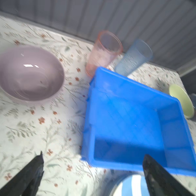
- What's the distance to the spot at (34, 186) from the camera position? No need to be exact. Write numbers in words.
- Three inches
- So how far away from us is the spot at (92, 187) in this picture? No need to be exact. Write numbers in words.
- Eleven inches
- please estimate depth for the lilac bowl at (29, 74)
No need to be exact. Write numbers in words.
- Thirteen inches
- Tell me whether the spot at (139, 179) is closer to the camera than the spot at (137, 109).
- Yes
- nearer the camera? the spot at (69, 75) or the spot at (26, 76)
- The spot at (26, 76)
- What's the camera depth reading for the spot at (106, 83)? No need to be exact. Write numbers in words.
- Fifteen inches
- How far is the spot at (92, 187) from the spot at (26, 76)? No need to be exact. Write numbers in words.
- Thirteen inches
